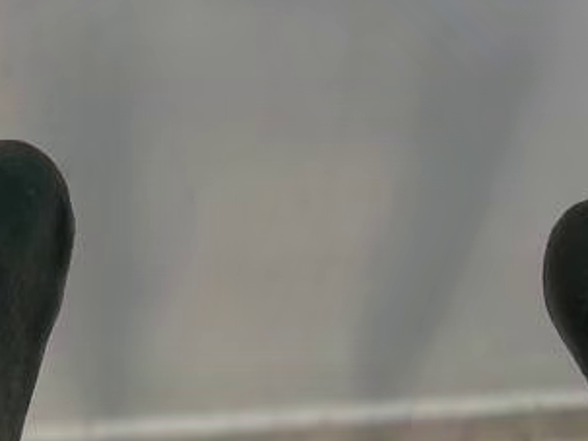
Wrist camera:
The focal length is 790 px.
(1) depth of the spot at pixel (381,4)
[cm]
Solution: Estimated at 49.3 cm.
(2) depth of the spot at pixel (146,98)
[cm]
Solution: Estimated at 52.3 cm.
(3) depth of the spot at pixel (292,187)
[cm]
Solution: Estimated at 60.5 cm.
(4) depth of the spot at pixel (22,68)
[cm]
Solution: Estimated at 49.3 cm.
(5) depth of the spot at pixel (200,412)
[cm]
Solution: Estimated at 84.2 cm.
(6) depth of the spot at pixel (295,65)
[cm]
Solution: Estimated at 52.0 cm.
